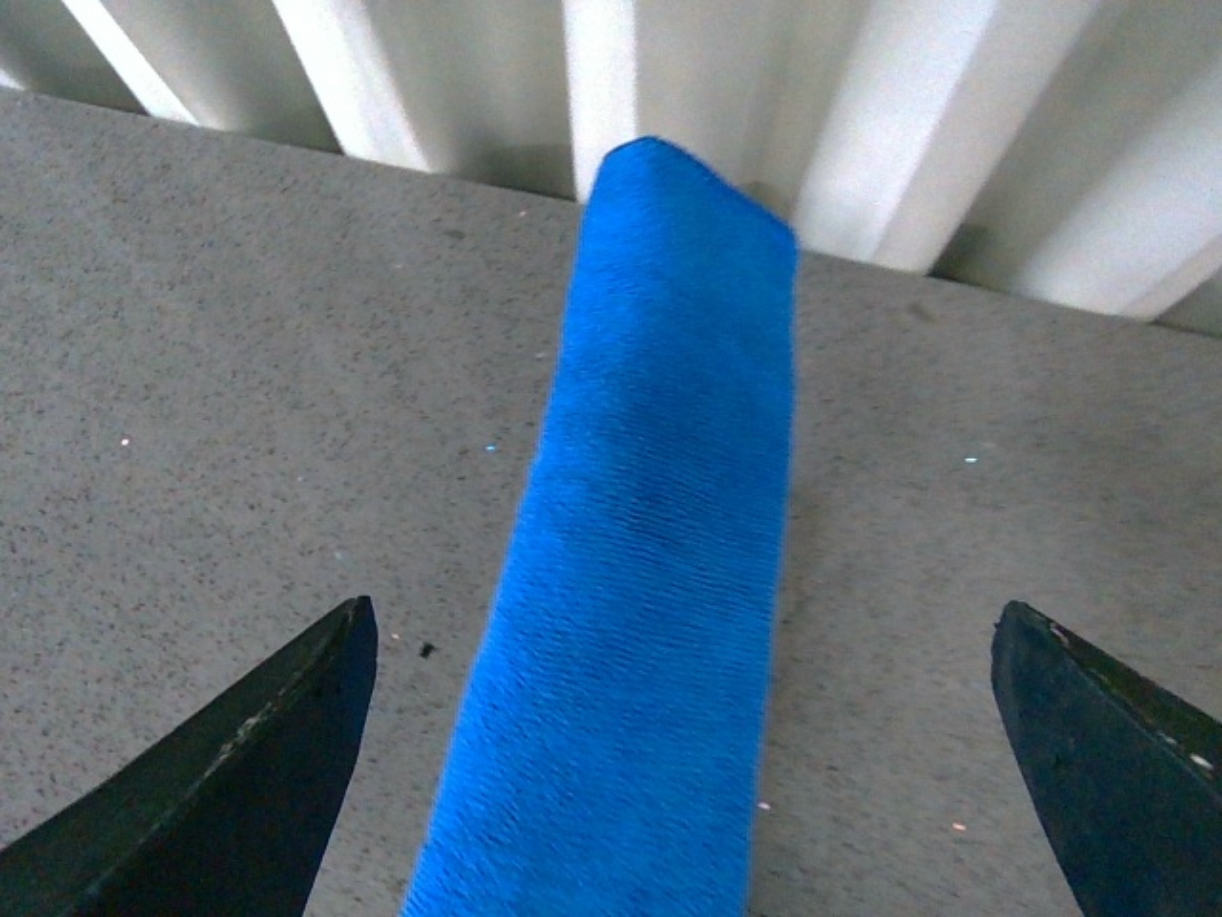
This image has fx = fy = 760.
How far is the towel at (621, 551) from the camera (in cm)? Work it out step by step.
Physical span ≈ 9.4 cm
Opposite edges: (516, 524), (776, 592)
Span in pixels = √((776 - 516)² + (592 - 524)²) = 269 px
Depth = focal length · physical span / span in pixels = 760 · 9.4 / 269 = 26.6 cm
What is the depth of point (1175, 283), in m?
0.417
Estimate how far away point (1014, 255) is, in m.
0.459
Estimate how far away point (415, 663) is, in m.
0.372
